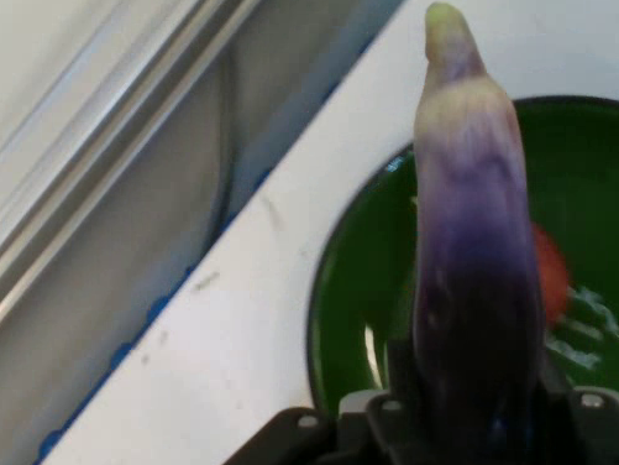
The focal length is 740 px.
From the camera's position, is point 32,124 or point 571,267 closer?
point 571,267

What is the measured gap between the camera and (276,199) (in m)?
0.430

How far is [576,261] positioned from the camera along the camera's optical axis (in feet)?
1.169

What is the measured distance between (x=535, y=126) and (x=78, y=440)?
0.301 m

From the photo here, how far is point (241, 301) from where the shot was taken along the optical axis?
0.418 metres

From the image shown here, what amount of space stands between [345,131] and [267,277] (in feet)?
0.309

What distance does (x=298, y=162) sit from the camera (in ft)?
1.418

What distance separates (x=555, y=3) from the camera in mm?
408

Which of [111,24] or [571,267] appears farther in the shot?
[111,24]

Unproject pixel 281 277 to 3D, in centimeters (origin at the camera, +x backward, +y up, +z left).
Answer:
(-41.4, -2.5, 1.6)

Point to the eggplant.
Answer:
[477, 264]

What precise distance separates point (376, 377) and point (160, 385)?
126 millimetres

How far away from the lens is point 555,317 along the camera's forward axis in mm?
344

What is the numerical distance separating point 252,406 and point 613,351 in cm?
18.2

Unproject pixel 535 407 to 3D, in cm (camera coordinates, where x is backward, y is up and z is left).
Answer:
(-15.1, -3.6, -4.6)

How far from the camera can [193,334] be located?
42.1 cm

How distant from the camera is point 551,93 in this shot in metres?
0.393
